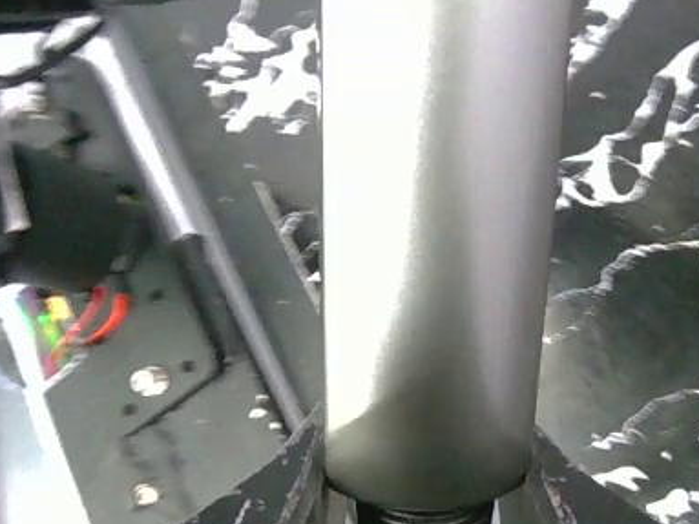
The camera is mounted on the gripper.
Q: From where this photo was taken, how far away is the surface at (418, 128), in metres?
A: Around 0.08 metres
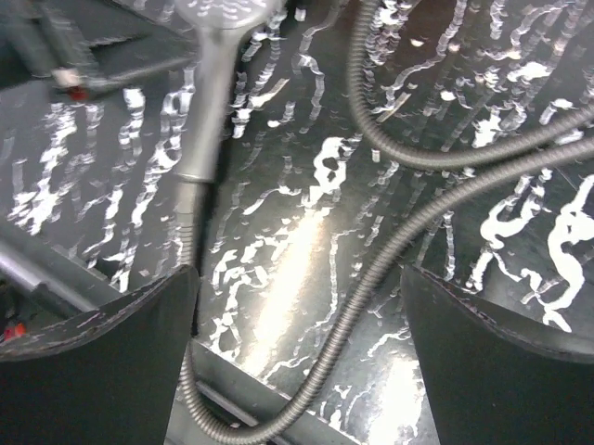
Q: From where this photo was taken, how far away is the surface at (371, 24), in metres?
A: Around 0.28 metres
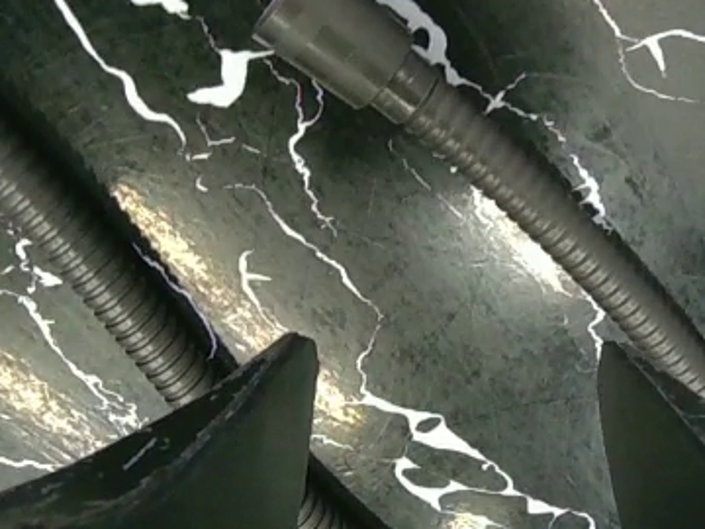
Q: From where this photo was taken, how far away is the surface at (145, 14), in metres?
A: Around 0.17 metres
